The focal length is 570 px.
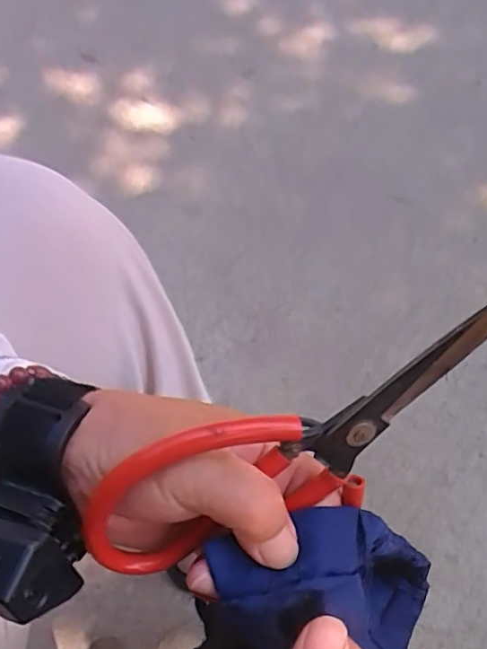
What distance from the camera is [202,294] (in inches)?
39.41

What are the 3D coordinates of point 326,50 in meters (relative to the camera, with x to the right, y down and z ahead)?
(0.173, -0.488, 1.303)

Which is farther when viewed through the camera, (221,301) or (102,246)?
(221,301)

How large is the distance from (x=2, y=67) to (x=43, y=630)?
3.742 ft

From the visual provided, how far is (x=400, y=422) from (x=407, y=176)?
467 mm

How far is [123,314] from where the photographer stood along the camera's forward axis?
38.4 cm

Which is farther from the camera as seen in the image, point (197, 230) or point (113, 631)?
point (197, 230)

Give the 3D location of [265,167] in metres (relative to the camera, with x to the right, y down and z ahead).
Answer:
(0.049, -0.244, 1.124)

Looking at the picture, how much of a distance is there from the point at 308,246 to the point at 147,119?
1.430ft

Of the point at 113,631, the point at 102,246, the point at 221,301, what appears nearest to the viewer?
the point at 102,246

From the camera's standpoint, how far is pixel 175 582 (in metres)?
0.693

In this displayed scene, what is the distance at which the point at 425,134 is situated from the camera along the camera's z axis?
3.703 ft

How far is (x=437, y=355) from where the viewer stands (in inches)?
7.95

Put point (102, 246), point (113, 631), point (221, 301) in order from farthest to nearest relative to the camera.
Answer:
1. point (221, 301)
2. point (113, 631)
3. point (102, 246)

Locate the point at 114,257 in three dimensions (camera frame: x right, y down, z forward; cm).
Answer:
(-7.3, -3.1, 38.0)

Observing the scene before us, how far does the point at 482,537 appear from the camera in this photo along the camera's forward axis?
65.3 cm

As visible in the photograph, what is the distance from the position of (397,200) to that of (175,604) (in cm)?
74.6

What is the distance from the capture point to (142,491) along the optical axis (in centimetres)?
21.1

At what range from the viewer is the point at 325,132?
3.845ft

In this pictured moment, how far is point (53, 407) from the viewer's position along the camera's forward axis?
0.236m

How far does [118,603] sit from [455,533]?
44.5 centimetres

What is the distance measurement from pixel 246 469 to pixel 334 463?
3.8 centimetres
